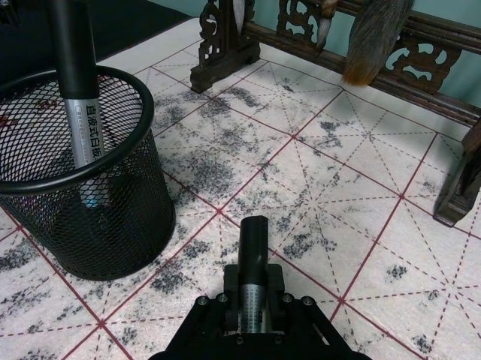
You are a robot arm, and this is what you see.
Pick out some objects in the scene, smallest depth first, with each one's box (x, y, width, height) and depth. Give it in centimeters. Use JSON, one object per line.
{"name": "black mesh pen holder", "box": [0, 66, 175, 214], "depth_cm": 14.0}
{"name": "wooden brush stand", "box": [191, 0, 290, 226], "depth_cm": 19.2}
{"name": "white calligraphy felt mat", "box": [0, 20, 481, 340], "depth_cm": 23.2}

